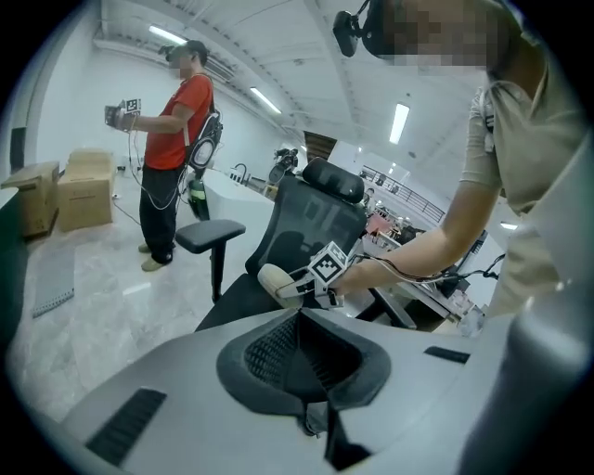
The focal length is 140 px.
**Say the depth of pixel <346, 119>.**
272.6 cm.

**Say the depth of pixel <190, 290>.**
83.9 cm.

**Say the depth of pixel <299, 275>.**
42.1 cm.

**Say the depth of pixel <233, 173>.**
198.5 cm.

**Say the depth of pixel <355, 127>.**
283.0 cm.

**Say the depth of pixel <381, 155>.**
329.6 cm.

